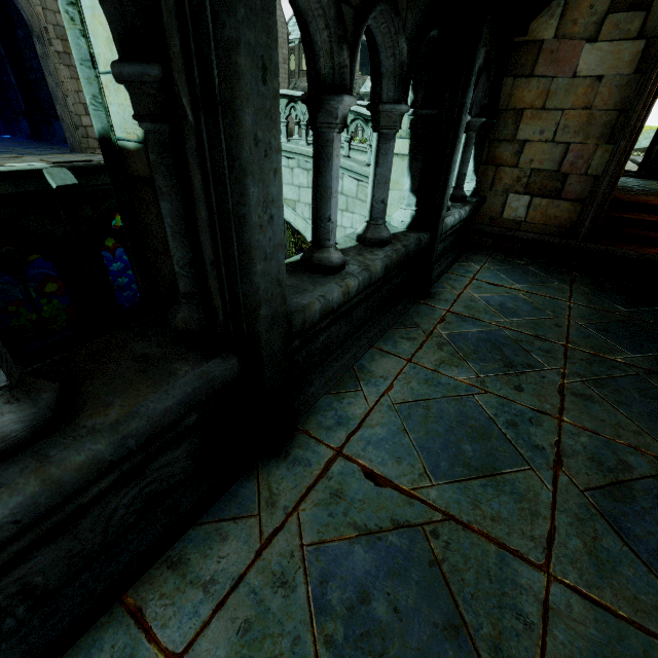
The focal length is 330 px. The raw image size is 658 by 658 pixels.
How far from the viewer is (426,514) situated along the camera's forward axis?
2066 millimetres

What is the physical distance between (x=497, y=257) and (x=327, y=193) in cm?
499

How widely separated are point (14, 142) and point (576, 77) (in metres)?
20.3

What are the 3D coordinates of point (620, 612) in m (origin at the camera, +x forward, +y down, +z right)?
(1.68, 1.45, 1.49)

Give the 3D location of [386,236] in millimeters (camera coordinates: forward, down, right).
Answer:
(3465, -969, 601)

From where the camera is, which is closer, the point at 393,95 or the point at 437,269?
the point at 393,95

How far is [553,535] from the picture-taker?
1.99 meters

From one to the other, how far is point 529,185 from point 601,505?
19.3 feet

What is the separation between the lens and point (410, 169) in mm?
3902

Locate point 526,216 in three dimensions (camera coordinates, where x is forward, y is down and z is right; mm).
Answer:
(6398, -2189, 3849)

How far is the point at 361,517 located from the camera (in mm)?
2035

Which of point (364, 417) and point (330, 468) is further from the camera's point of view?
point (364, 417)

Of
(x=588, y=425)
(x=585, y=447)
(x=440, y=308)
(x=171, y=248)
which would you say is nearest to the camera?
(x=171, y=248)

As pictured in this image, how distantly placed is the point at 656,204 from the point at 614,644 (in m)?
7.58

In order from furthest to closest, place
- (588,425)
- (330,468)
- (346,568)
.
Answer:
1. (588,425)
2. (330,468)
3. (346,568)

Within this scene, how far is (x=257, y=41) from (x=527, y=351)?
3702 millimetres

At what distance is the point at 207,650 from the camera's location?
4.93 feet

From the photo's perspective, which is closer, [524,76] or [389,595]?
[389,595]

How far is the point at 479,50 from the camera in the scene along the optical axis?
132 inches

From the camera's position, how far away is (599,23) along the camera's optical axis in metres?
4.88

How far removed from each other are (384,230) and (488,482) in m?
2.47

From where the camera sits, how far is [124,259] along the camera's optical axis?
1850 centimetres

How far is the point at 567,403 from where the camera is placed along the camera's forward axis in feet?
9.73
